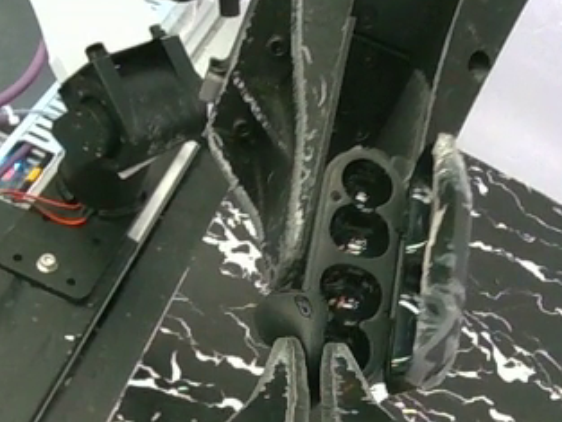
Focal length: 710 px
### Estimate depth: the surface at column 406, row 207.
7.4 in

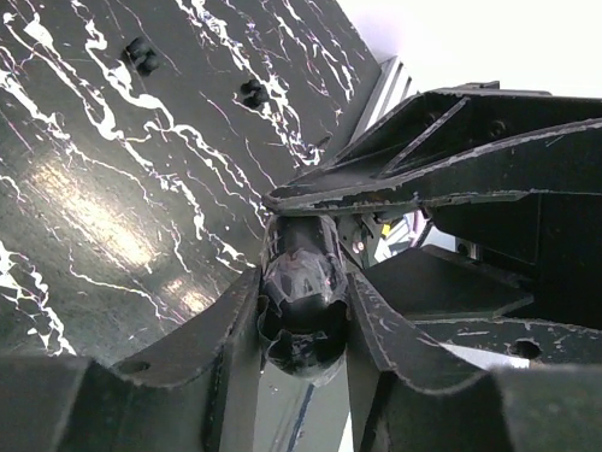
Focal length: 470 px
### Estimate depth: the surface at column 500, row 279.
6.4 in

